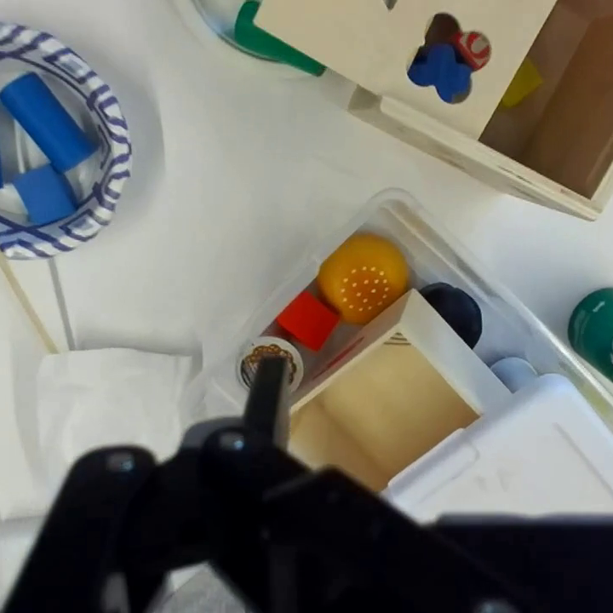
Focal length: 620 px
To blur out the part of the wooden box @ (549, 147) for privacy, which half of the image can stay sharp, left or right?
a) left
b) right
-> a
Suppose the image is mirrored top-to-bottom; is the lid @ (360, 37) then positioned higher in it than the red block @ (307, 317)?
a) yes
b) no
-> b
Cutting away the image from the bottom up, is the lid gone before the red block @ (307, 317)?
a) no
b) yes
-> a
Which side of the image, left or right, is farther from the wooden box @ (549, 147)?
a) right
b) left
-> b
